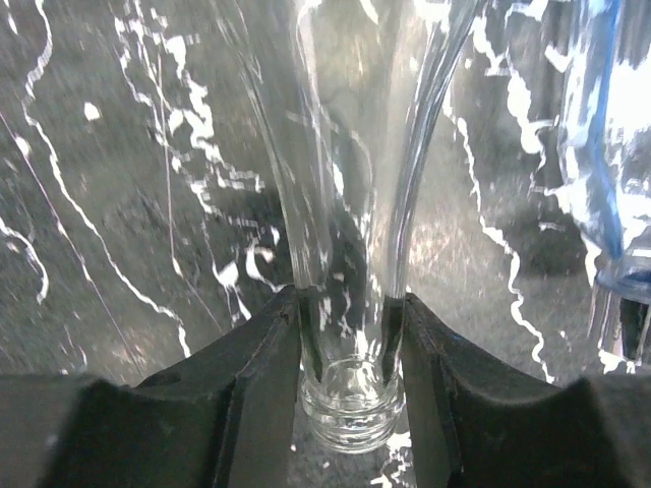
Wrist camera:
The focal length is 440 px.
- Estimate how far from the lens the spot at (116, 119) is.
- 6.2 inches
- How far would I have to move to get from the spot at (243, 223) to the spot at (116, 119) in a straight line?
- 2.2 inches
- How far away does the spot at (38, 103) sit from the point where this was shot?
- 6.1 inches
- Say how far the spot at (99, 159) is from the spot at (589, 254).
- 7.6 inches
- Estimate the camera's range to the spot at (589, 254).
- 6.8 inches
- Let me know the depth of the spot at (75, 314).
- 6.9 inches
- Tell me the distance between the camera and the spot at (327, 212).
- 4.7 inches
